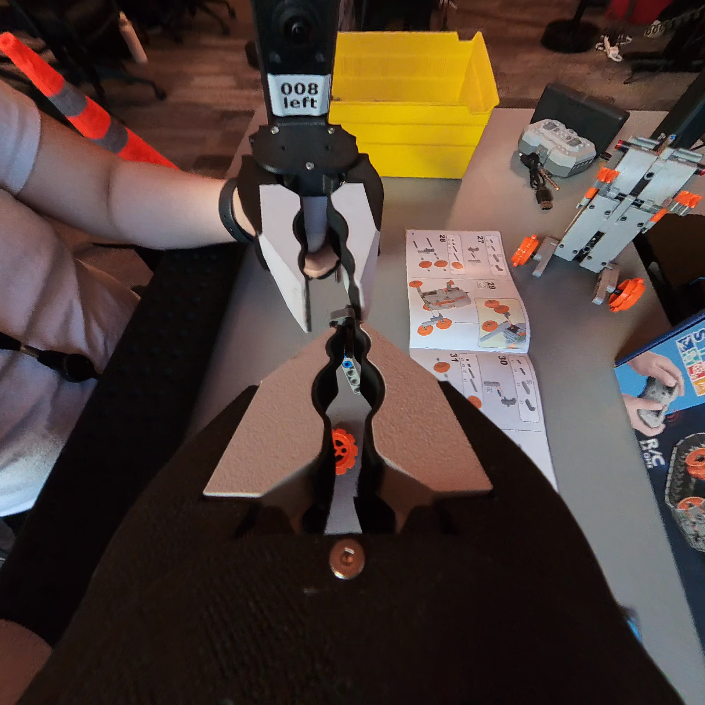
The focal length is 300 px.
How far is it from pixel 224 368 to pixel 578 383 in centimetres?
36.7

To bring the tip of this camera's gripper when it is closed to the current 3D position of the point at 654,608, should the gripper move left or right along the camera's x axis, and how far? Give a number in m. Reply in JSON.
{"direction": "right", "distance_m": 0.225}

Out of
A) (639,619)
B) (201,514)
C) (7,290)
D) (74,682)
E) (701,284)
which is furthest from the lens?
(701,284)

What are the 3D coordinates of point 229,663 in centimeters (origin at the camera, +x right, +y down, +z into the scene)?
(-1.7, 4.2, 4.0)

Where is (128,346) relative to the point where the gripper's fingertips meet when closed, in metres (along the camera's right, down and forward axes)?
(-0.231, 0.007, 0.154)

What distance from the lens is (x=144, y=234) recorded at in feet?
1.130

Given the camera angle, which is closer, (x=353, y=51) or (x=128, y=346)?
(x=128, y=346)

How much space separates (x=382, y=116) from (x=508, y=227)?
0.219 m

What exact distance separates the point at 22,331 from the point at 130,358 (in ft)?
0.316

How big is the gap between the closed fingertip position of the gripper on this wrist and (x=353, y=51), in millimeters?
571

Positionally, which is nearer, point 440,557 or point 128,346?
point 440,557

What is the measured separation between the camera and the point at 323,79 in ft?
0.606

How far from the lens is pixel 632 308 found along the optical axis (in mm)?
338

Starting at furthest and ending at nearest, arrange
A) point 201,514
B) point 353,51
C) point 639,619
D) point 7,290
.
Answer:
point 353,51, point 7,290, point 639,619, point 201,514

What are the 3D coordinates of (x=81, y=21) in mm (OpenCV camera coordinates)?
(-1431, -1748, 1561)

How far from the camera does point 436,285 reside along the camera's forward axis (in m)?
0.352

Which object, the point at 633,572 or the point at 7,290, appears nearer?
the point at 633,572

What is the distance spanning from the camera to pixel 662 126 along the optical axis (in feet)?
1.487

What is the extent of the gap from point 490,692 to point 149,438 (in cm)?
30.4

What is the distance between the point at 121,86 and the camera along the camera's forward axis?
207.1 cm

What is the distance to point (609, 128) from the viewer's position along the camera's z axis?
429 millimetres

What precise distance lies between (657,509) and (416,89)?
652mm

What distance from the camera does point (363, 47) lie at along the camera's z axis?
1.548ft

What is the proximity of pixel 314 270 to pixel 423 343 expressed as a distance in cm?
14.3

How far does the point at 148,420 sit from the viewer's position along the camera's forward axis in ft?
0.892

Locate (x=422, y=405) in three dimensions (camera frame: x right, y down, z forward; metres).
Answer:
(0.021, 0.016, 0.087)

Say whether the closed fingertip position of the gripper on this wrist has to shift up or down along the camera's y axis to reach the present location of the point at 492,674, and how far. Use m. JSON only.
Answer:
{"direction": "down", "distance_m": 0.055}
